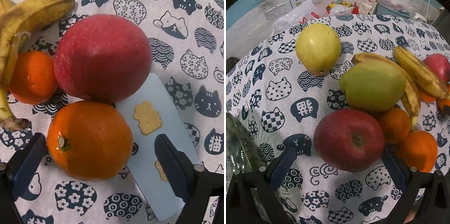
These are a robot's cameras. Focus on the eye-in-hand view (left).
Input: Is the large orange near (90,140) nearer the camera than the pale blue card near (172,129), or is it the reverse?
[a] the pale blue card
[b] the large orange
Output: [b]
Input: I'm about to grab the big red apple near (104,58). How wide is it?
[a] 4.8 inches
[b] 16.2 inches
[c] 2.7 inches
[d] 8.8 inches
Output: [c]
